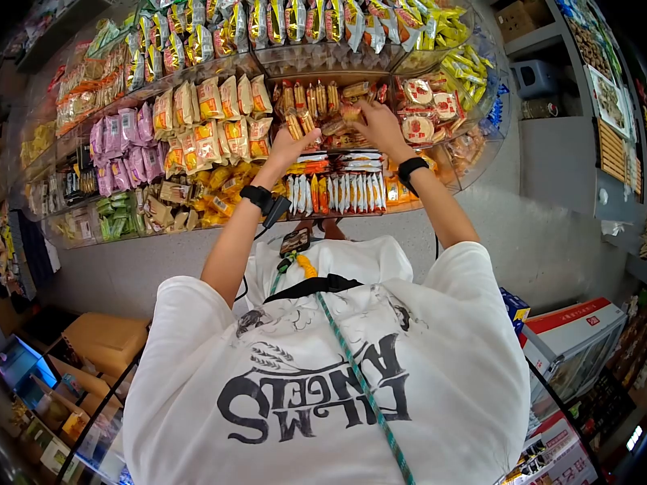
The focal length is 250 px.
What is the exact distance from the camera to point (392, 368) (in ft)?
0.75

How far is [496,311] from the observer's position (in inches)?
9.19

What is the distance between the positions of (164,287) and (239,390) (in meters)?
0.21

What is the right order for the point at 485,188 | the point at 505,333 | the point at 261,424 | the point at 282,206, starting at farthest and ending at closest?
1. the point at 485,188
2. the point at 282,206
3. the point at 505,333
4. the point at 261,424

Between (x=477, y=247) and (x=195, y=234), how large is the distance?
172.8cm

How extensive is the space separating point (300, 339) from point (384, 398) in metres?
0.12

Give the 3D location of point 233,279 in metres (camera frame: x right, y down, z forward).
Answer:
(-0.152, 0.061, 0.401)

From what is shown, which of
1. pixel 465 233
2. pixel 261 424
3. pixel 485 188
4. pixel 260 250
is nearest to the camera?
pixel 261 424

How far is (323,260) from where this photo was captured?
1.552 feet

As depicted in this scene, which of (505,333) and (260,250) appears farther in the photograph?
(260,250)

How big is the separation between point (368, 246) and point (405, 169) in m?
0.22

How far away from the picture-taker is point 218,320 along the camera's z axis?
0.31m

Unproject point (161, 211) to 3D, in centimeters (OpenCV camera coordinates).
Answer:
(-53.2, -11.0, 69.7)

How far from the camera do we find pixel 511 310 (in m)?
1.44

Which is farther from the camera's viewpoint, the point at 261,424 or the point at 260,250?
the point at 260,250

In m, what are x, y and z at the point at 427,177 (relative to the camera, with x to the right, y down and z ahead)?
(0.196, -0.124, 0.432)

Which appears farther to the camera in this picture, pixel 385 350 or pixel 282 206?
pixel 282 206

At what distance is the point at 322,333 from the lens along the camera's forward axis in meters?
0.29

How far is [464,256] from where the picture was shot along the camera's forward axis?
340 mm

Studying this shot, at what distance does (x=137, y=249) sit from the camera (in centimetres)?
156.3

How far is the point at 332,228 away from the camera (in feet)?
4.41

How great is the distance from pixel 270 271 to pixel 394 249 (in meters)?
0.29

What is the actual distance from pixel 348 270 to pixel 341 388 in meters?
0.26
